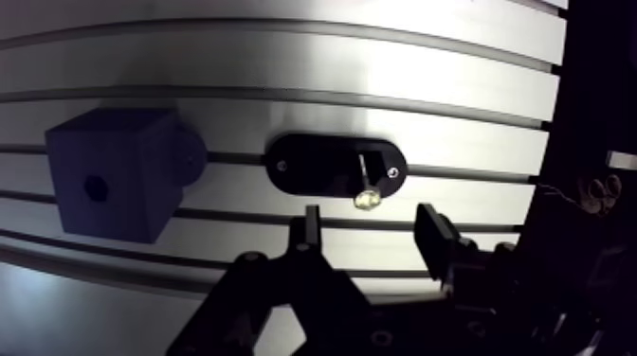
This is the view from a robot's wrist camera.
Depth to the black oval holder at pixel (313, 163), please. About 10.0 inches.
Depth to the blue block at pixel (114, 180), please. About 7.9 inches.
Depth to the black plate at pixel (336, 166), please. About 10.2 inches.
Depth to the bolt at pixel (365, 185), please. About 9.0 inches.
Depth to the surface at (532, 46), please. About 9.2 inches.
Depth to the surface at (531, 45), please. About 9.2 inches.
